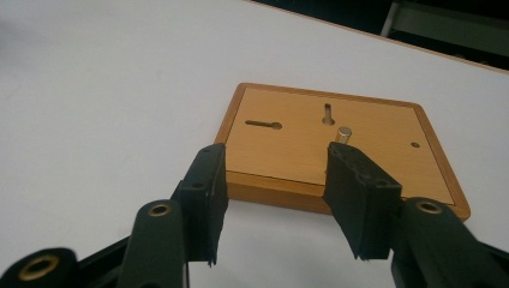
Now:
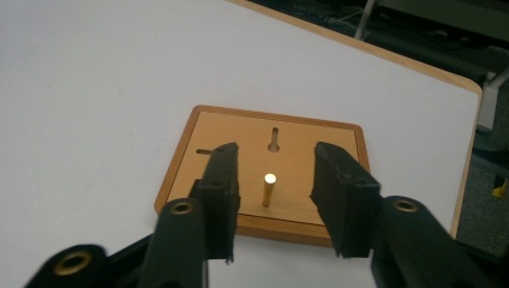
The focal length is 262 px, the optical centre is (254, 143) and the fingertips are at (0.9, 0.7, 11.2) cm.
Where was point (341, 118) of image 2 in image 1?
[398, 96]
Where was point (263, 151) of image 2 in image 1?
[317, 125]
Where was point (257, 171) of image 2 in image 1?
[312, 141]
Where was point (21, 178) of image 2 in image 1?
[57, 148]
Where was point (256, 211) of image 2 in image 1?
[316, 179]
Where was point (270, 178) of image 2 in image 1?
[343, 132]
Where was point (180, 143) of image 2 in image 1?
[227, 115]
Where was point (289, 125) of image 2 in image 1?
[342, 102]
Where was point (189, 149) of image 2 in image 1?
[236, 120]
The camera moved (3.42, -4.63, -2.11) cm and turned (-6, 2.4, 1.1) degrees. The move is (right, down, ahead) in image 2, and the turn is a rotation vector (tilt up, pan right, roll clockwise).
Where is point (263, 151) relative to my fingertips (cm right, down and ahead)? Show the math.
Match in image 1: (317, 125)
Lens distortion: small
With the camera's turn undone = (317, 125) rotated by (6, -2.4, -1.1) degrees = (306, 96)
Disparity in y = 96 - 151 = -55 px
Pixels from centre = 96 - 143 = -47 px
Depth = (focal length * move down - pixels from centre * move ahead) / disparity = (262 * (-4.63) - (-47) * (-2.11)) / (-55) = (-1213.06 - 99.17) / (-55) = -1312.23 / (-55) = 23.9 cm
Right of the camera = (x - centre x) * depth / focal length = (263 - 254) * 23.9 / 262 = 0.8 cm
Down from the camera = (y - centre y) * depth / focal length = (151 - 143) * 23.9 / 262 = 0.7 cm
From the fingertips = (right, down, depth) - fingertips = (0.8, 0.7, 23.9) - (0.9, 0.7, 11.2) = (-0.1, 0.0, 12.7) cm
Would the fingertips close on that exact spot? no
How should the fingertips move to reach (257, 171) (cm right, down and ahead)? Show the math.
Match in image 1: (312, 141)
Lens distortion: small
With the camera's turn undone = (312, 141) rotated by (6, -2.4, -1.1) degrees = (301, 113)
Disparity in y = 113 - 171 = -58 px
Pixels from centre = 113 - 143 = -30 px
Depth = (focal length * move down - pixels from centre * move ahead) / disparity = (262 * (-4.63) - (-30) * (-2.11)) / (-58) = (-1213.06 - 63.3) / (-58) = -1276.36 / (-58) = 22.0 cm
Right of the camera = (x - centre x) * depth / focal length = (257 - 254) * 22.0 / 262 = 0.3 cm
Down from the camera = (y - centre y) * depth / focal length = (171 - 143) * 22.0 / 262 = 2.4 cm
From the fingertips = (right, down, depth) - fingertips = (0.3, 2.4, 22.0) - (0.9, 0.7, 11.2) = (-0.6, 1.7, 10.8) cm
Would the fingertips close on that exact spot? no
